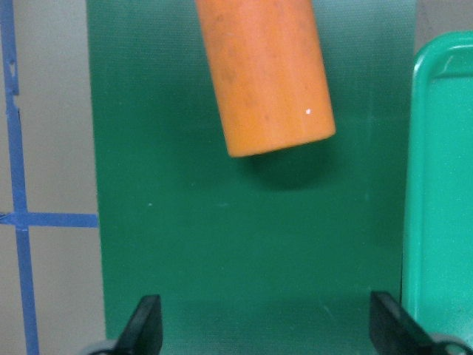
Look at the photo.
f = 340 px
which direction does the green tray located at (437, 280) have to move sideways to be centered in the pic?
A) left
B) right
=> A
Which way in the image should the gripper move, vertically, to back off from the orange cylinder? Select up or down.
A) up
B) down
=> B
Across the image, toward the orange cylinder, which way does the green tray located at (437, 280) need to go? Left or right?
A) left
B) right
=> A
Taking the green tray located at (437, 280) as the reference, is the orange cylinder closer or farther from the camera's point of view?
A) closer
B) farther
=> A
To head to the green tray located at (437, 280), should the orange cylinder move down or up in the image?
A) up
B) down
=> B
